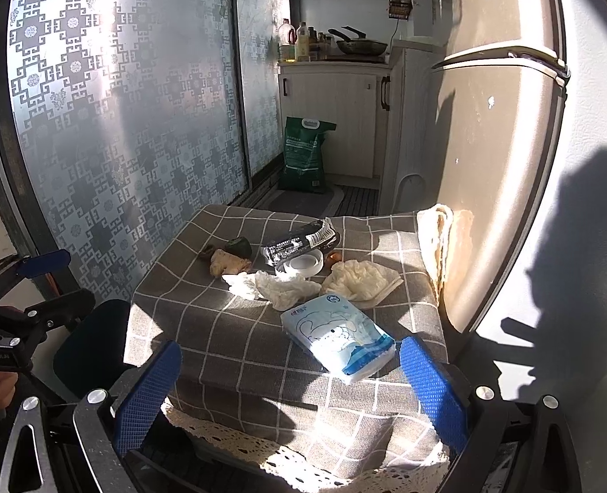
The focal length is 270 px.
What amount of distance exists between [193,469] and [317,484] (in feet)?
1.485

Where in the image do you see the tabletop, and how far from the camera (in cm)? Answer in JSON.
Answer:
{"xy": [220, 333], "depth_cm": 19.9}

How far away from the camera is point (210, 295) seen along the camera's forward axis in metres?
0.244

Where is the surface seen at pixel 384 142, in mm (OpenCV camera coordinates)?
(440, -567, 1356)

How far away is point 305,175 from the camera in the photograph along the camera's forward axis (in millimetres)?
1438

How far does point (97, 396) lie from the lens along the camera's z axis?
57mm

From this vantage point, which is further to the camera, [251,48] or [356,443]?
[251,48]

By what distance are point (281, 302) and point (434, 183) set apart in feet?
0.919

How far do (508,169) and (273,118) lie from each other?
1.547 meters

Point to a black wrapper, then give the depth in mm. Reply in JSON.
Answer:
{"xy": [299, 244], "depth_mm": 254}

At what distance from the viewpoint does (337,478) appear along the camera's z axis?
0.153 m

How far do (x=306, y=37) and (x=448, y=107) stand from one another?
4.420 ft

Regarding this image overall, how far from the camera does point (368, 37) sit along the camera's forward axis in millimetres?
1356

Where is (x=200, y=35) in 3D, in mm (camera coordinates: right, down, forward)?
(-334, -724, 665)

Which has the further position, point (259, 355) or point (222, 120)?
point (222, 120)

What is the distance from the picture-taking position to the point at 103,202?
51.0 centimetres

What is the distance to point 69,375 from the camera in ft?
1.095

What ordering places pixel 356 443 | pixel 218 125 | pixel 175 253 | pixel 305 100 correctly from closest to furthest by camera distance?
pixel 356 443
pixel 175 253
pixel 218 125
pixel 305 100

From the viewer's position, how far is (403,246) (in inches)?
11.58

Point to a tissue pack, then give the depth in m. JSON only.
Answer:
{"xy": [337, 341], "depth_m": 0.166}
